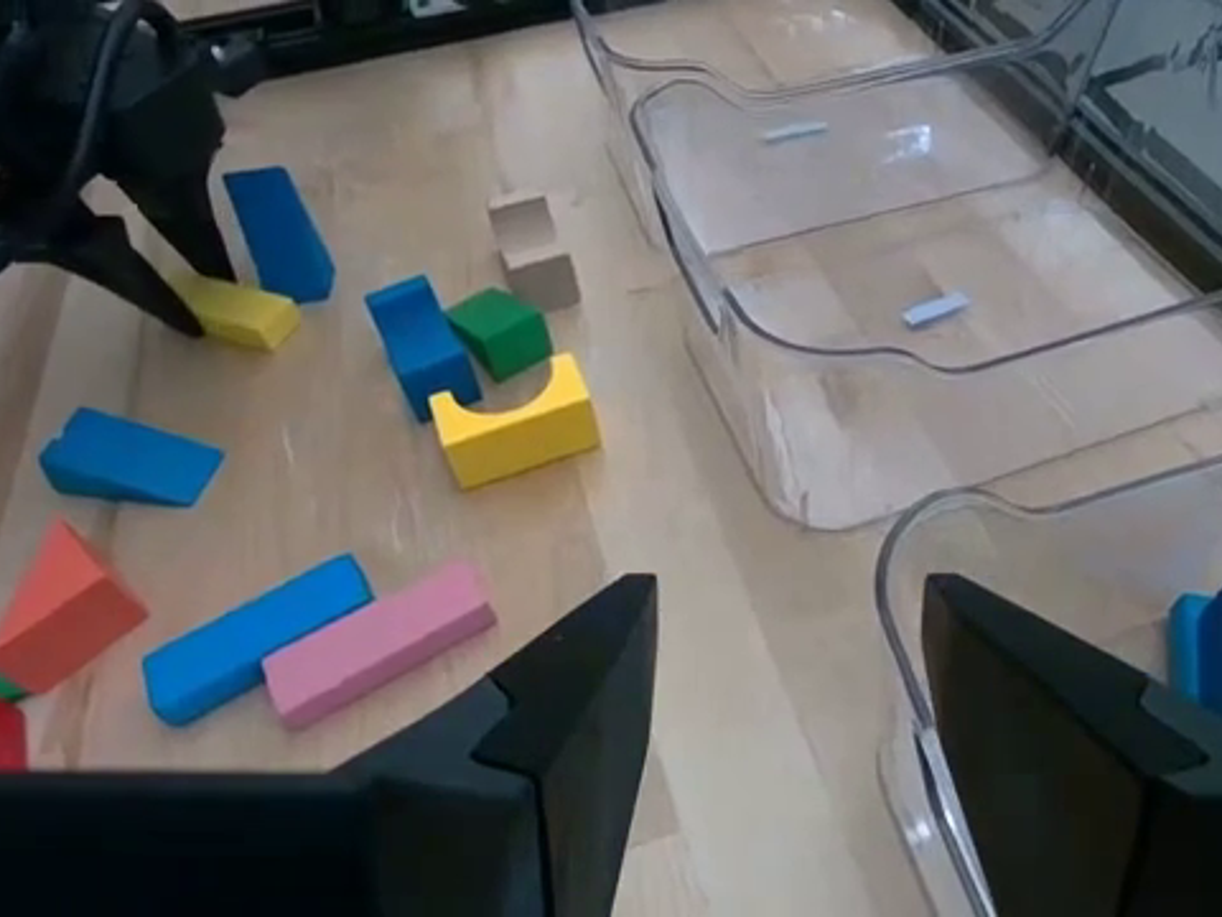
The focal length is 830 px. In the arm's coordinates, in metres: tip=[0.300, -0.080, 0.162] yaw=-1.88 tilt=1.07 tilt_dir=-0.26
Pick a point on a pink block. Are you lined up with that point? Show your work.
Pink block: at (332, 666)
Going straight down, the gripper lands at: (807, 903)
Gap right in the image ≈ -0.154 m
Gap up in the image ≈ 0.071 m
Image right, in the arm's axes = (cos(yaw), sin(yaw)) = (cos(-1.88), sin(-1.88)) = (-0.304, -0.953)
Image up, in the arm's axes = (-sin(yaw), cos(yaw)) = (0.953, -0.304)
Move = gap right × image right + gap up × image up = -0.154 × (-0.304, -0.953) + 0.071 × (0.953, -0.304) = (0.114, 0.125) m
Goal = tip + move = (0.300, -0.080) + (0.114, 0.125) = (0.414, 0.045) m
Distance to move = √(0.114² + 0.125²) = 0.169 m
Lined up (within 0.02 m)? 0.169 ≥ 0.02, so no
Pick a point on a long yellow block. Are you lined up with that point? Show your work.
Long yellow block: at (495, 444)
Going straight down, the gripper lands at: (807, 903)
Gap right in the image ≈ -0.110 m
Gap up in the image ≈ 0.158 m
Image right, in the arm's axes = (cos(yaw), sin(yaw)) = (cos(-1.88), sin(-1.88)) = (-0.304, -0.953)
Image up, in the arm's axes = (-sin(yaw), cos(yaw)) = (0.953, -0.304)
Move = gap right × image right + gap up × image up = -0.110 × (-0.304, -0.953) + 0.158 × (0.953, -0.304) = (0.184, 0.057) m
Goal = tip + move = (0.300, -0.080) + (0.184, 0.057) = (0.484, -0.023) m
Distance to move = √(0.184² + 0.057²) = 0.193 m
Lined up (within 0.02 m)? 0.193 ≥ 0.02, so no
